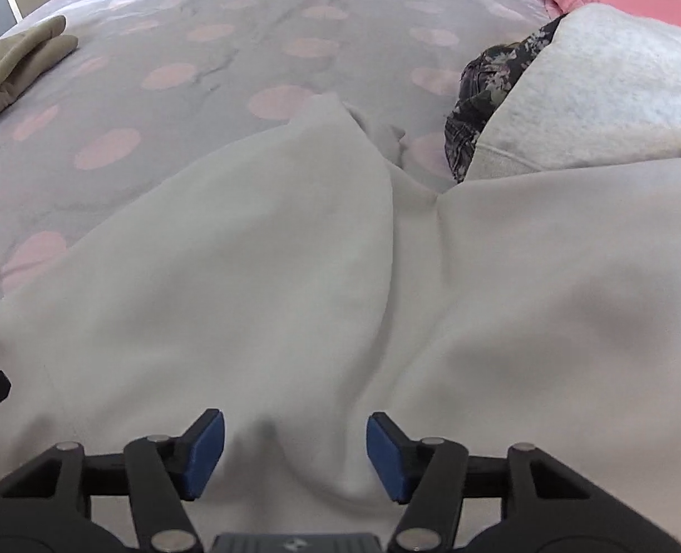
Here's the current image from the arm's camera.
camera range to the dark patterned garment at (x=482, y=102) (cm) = 28.8
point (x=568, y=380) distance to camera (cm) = 17.7
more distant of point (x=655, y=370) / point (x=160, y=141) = point (x=160, y=141)
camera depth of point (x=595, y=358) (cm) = 17.7
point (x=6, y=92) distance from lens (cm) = 41.8
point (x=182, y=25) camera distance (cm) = 55.5
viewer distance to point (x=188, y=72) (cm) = 44.2
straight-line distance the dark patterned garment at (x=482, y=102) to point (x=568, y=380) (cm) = 21.3
